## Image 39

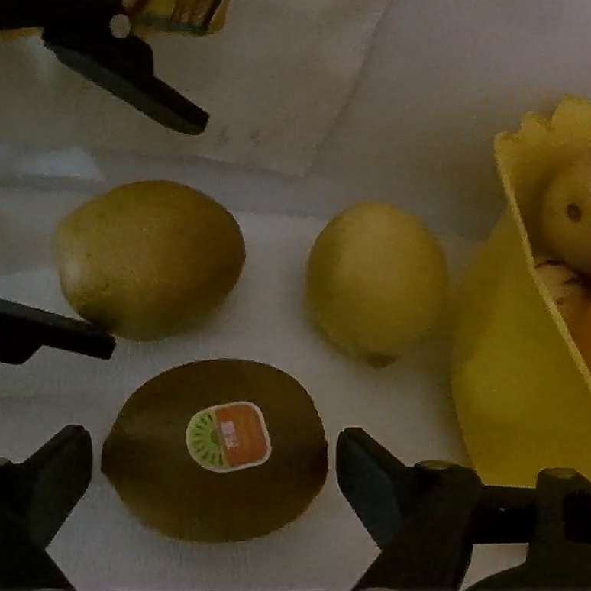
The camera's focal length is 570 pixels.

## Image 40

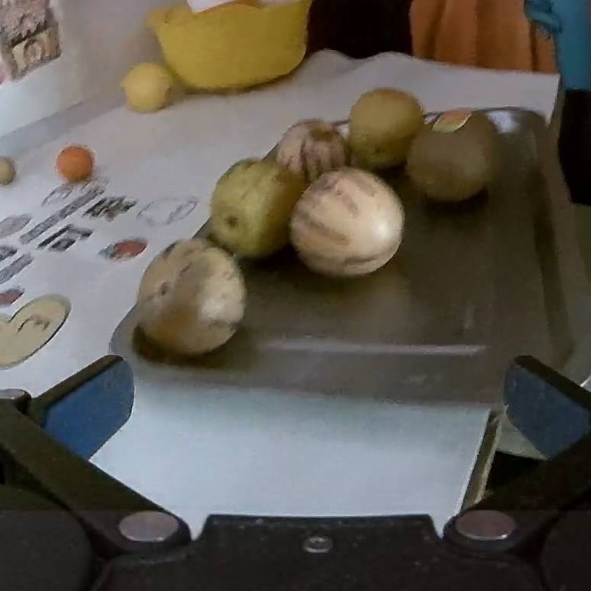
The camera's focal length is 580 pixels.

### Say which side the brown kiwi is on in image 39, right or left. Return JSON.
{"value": "left"}

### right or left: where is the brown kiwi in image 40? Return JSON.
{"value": "right"}

